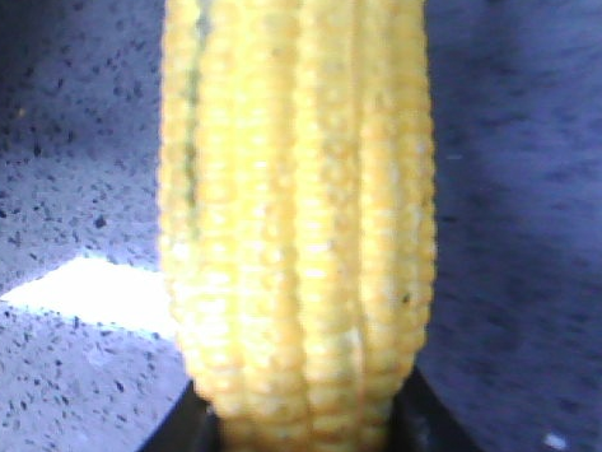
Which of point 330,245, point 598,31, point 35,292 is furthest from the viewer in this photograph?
point 35,292

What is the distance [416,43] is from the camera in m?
0.101

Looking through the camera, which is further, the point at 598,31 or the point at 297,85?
the point at 598,31

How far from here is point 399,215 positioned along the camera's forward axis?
0.306 ft

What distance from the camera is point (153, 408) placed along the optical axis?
173 millimetres

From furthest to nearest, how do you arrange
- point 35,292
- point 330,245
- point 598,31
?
point 35,292, point 598,31, point 330,245

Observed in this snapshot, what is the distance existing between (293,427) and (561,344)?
9.8cm

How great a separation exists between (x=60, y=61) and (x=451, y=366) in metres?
0.133

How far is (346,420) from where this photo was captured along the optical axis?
0.089 metres

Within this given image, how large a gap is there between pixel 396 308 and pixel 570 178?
0.289 feet

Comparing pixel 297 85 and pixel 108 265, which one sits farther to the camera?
pixel 108 265

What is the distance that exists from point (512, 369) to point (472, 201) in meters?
0.045

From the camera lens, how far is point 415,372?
98 millimetres

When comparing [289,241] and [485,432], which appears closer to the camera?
[289,241]

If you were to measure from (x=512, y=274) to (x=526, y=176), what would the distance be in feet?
0.083

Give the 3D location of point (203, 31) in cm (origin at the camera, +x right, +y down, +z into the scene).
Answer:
(-1.5, -3.0, 9.6)

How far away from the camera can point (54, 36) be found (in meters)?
0.171

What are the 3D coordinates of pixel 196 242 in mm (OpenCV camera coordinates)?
(-16, 3, 95)

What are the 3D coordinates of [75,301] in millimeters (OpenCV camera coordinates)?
(-63, 21, 174)

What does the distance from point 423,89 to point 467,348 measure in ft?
0.280

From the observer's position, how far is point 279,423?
8.9 cm

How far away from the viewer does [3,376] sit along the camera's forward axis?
17.9 cm

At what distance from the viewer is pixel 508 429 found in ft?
0.537
